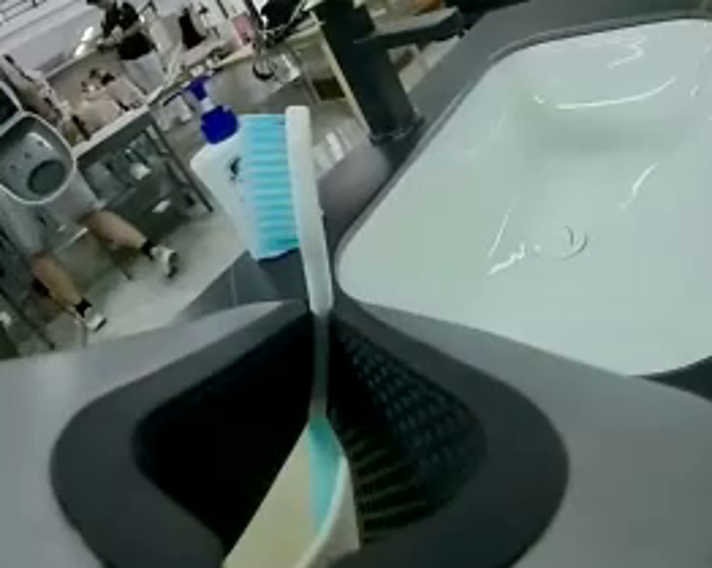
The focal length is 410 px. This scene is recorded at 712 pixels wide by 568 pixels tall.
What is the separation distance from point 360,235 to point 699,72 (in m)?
0.413

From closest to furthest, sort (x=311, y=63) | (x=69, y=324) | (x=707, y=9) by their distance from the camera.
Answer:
(x=707, y=9), (x=69, y=324), (x=311, y=63)

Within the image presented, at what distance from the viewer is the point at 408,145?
419 millimetres

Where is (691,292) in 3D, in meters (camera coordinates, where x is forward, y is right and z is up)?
(0.329, 0.294, -0.031)

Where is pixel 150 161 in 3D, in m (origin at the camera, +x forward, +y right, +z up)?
(2.791, -1.551, 0.827)

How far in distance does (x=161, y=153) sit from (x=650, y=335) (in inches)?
121.83

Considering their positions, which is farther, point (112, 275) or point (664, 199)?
point (112, 275)

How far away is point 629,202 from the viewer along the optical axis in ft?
1.352

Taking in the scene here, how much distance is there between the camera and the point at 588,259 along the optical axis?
40.8 cm

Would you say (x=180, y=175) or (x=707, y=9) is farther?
(x=180, y=175)

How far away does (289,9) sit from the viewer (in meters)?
1.875

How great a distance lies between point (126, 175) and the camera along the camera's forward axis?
105.95 inches

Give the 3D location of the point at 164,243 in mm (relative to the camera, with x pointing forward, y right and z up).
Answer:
(2832, -1368, 225)

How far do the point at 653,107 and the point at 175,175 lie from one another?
308.7 cm

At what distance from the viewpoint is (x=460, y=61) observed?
0.523m

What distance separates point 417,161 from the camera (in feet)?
1.340

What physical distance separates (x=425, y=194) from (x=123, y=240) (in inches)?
106.19

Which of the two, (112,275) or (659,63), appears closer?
(659,63)

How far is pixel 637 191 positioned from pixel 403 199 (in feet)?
0.880

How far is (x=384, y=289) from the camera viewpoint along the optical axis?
0.359 metres

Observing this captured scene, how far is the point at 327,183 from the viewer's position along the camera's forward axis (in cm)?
43.8

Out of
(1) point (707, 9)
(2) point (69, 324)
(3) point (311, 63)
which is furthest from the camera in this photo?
(3) point (311, 63)

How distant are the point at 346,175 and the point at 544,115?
284 mm
